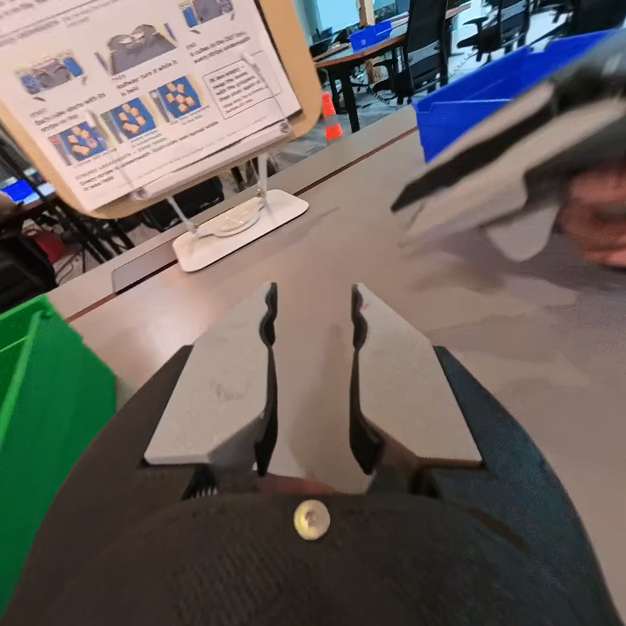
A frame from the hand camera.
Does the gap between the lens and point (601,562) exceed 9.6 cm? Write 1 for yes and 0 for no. 1
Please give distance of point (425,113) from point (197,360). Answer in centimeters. ~40.7 cm
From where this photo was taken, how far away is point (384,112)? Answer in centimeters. ~376.4 cm
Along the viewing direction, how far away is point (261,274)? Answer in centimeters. ~38.6 cm
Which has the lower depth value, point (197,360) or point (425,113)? point (197,360)
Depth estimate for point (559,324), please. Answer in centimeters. ~21.4 cm
